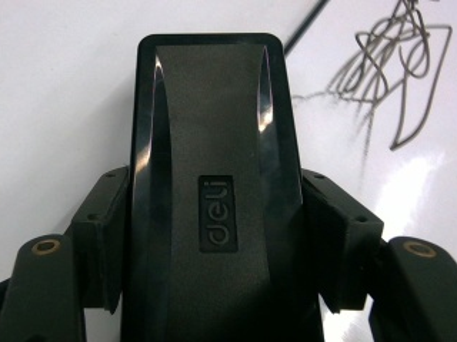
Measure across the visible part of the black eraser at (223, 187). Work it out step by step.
Physical size ≈ 4.4 cm
Edge pixels: (132, 187), (299, 187)
Apparent size = 299 - 132 = 167 px
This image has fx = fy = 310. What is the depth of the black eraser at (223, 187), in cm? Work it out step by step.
Depth = focal length * physical size / apparent size = 310 * 4.4 / 167 = 8.2 cm
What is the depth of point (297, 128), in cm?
13.1
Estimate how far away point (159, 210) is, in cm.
7.9
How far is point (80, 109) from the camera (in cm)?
14.0
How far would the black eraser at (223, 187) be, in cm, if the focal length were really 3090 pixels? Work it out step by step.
Depth = focal length * physical size / apparent size = 3090 * 4.4 / 167 = 81.4 cm
